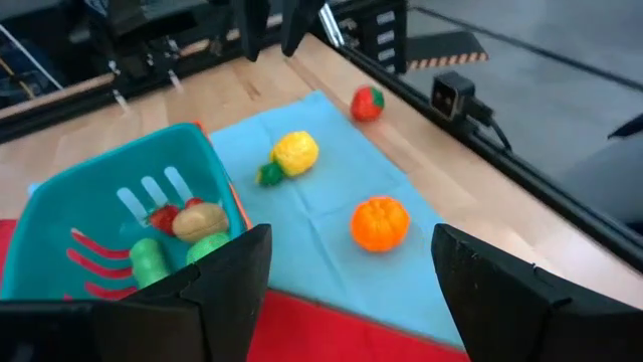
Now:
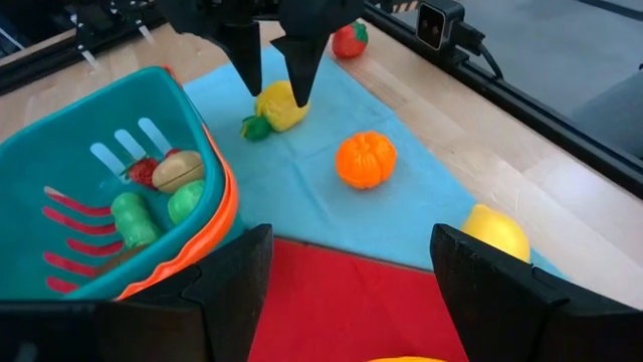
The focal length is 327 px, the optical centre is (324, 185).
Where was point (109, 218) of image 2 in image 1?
[126, 262]
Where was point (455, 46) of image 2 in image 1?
[466, 116]
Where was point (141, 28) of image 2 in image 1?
[172, 78]
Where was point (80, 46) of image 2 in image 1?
[115, 91]
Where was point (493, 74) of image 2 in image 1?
[502, 145]
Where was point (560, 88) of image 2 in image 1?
[566, 150]
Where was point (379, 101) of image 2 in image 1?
[393, 164]
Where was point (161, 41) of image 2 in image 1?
[189, 91]
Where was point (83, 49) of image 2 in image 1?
[118, 94]
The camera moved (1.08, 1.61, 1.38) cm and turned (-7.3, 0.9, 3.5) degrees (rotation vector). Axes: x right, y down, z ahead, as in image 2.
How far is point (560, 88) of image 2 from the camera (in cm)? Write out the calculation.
Match in image 1: (566, 150)
Lens distortion: small
Corrected for the turn = (566, 150) rotated by (7.3, -0.9, -3.5) degrees = (560, 93)
Shift in y = 93 - 88 = 5 px, too small to triangulate
Depth: about 143.2 cm
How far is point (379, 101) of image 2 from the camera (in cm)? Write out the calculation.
Match in image 1: (393, 164)
Lens distortion: small
Corrected for the turn = (393, 164) rotated by (7.3, -0.9, -3.5) degrees = (386, 118)
Shift in y = 118 - 101 = 17 px
Pixels from centre = 118 - 185 = -67 px
Depth = (focal length * move down - pixels from centre * move ahead) / shift = (327 * 1.61 - (-67) * 1.38) / 17 = (526.47 - (-92.46)) / 17 = 618.93 / 17 = 36.4 cm
